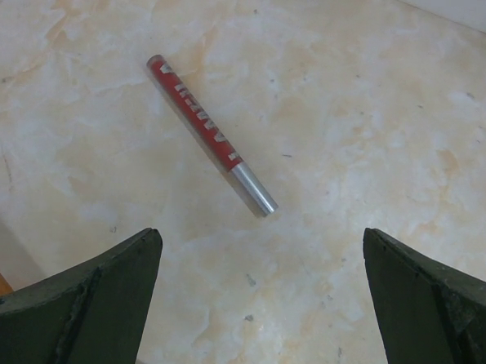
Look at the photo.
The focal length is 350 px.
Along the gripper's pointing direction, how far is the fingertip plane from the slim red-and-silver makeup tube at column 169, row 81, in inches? About 5.0 in
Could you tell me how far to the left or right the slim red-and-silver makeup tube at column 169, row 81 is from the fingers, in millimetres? Left: 62 mm
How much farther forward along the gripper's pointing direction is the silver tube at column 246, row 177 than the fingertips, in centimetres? About 8.0 cm
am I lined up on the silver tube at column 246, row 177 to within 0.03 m No
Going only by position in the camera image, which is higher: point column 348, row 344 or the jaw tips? The jaw tips
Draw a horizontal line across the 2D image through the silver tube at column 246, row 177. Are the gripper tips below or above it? Below
